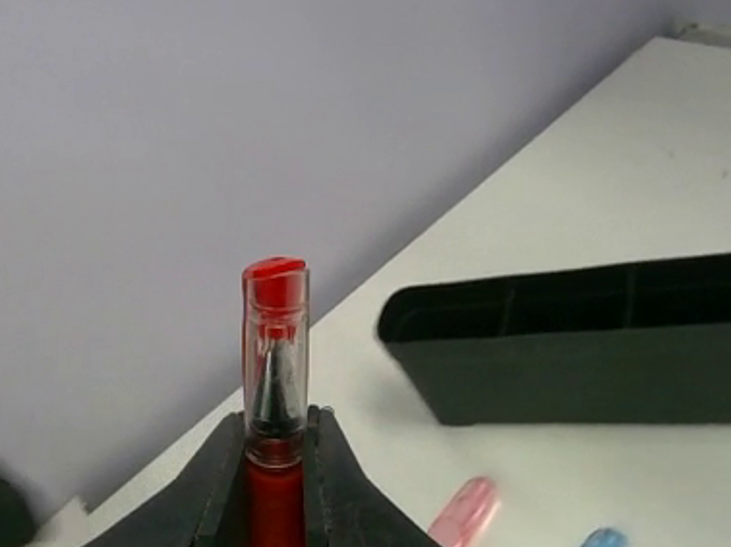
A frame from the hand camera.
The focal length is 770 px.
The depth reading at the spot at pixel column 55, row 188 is 54.5 centimeters.
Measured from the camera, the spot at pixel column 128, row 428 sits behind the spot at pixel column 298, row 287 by 52.8 centimeters.
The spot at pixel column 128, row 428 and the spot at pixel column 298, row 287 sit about 57.9 centimeters from each other.
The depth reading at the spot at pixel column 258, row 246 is 65.5 centimeters.
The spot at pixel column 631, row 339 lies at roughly 42.4 centimeters from the camera.
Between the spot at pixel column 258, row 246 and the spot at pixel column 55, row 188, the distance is 17.7 centimeters.
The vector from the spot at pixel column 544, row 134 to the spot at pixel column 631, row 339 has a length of 36.2 centimeters.
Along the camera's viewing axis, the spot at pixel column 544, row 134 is 74.5 centimeters out.
